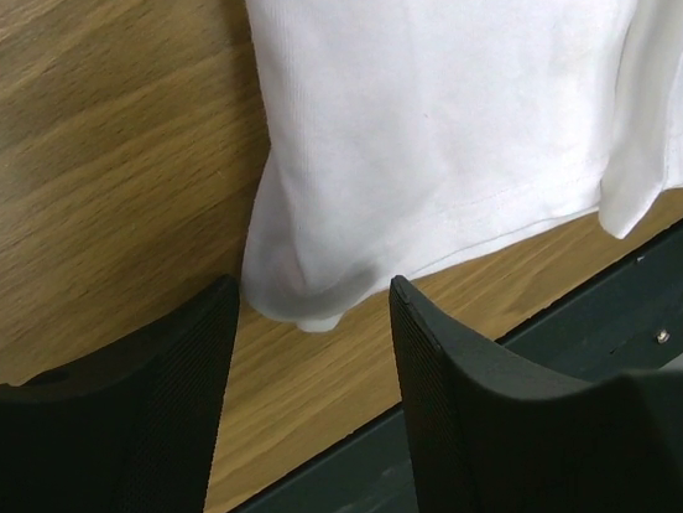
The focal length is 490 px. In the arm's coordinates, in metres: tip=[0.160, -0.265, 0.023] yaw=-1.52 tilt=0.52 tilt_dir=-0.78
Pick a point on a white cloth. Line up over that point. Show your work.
White cloth: at (478, 83)
Where the gripper would land: (310, 286)
Offset right in the image ≈ 0.057 m
Offset up in the image ≈ 0.054 m
Image right, in the arm's axes = (cos(yaw), sin(yaw)) = (cos(-1.52), sin(-1.52)) = (0.051, -0.999)
Image up, in the arm's axes = (-sin(yaw), cos(yaw)) = (0.999, 0.051)
Move = offset right × image right + offset up × image up = 0.057 × (0.051, -0.999) + 0.054 × (0.999, 0.051) = (0.057, -0.054) m
New position = tip + move = (0.160, -0.265) + (0.057, -0.054) = (0.217, -0.319) m
Distance to move = √(0.057² + (-0.054)²) = 0.079 m
Lined up to begin with (within 0.02 m)? 0.079 ≥ 0.02, so no
